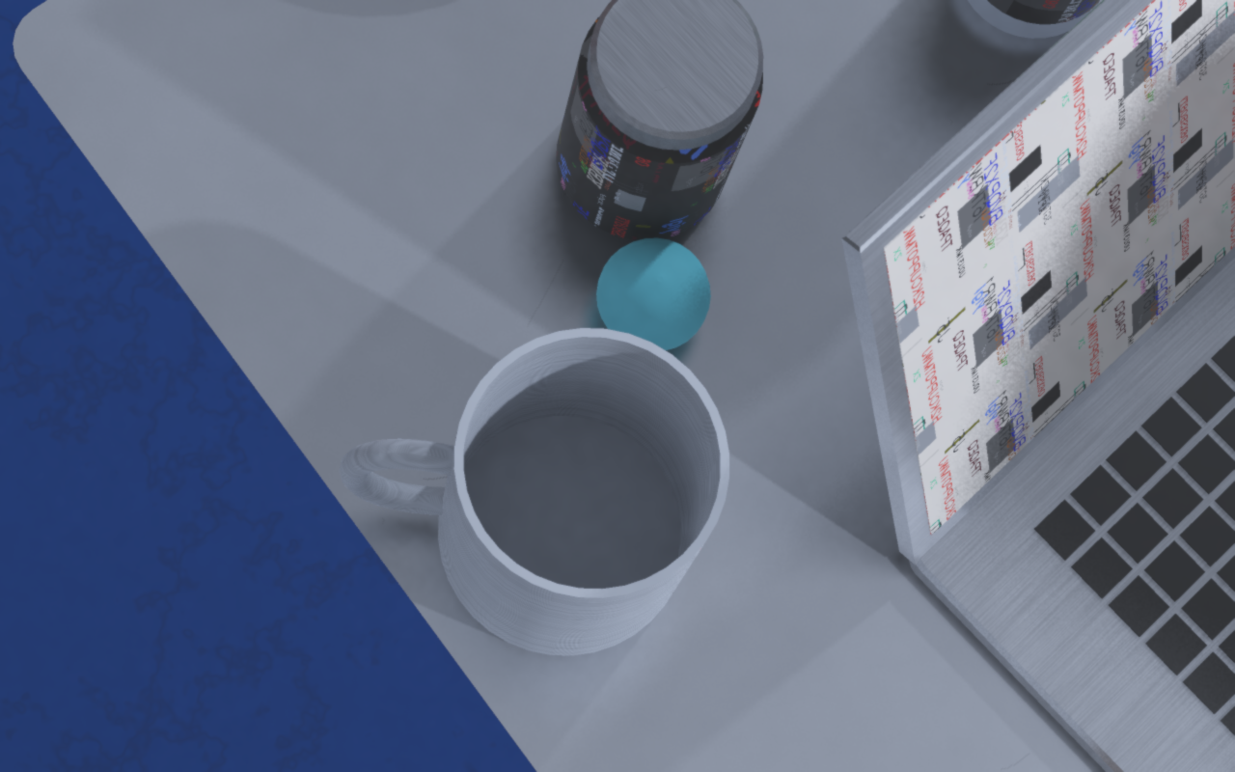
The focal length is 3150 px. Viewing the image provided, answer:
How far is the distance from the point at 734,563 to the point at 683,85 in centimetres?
18.4

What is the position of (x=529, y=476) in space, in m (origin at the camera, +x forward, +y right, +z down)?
(1.134, -0.032, 0.032)

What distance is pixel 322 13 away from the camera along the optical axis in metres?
1.174

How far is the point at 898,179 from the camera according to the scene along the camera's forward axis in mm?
1180

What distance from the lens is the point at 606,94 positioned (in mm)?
1055

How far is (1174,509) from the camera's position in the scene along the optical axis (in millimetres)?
1146

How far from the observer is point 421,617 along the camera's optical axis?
1987 millimetres

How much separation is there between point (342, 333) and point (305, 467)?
2.846 feet

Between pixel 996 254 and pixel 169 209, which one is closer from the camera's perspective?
pixel 996 254

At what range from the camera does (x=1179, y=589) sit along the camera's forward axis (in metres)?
1.139

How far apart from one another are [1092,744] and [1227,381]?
0.478 ft

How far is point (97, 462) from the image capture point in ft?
6.530

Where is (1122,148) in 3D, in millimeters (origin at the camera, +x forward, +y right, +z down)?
(1041, 167, -79)

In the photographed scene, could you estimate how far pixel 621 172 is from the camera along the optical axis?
3.581ft

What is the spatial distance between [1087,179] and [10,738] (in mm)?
1087

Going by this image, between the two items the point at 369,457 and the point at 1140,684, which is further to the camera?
the point at 1140,684
